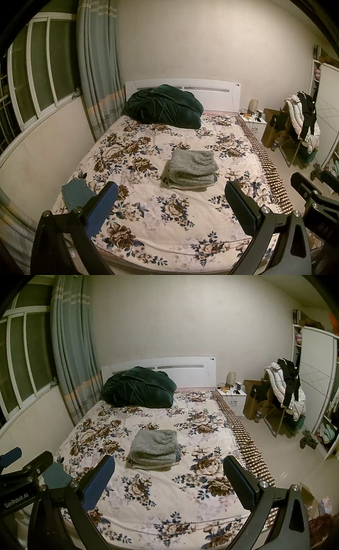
Depth to the nightstand seen at x=232, y=395, please. Use metres.

1.44 metres

How far is pixel x=240, y=354 from me, looking through this camera? Use metres.

1.44 metres

what depth is pixel x=222, y=399 at
Use metres.

1.26 metres

So how far away from us is pixel x=240, y=417 in this picture? Use metres.

1.67 metres

What distance is there between the nightstand seen at x=232, y=395 and pixel x=240, y=417? Use metres.

0.43 metres

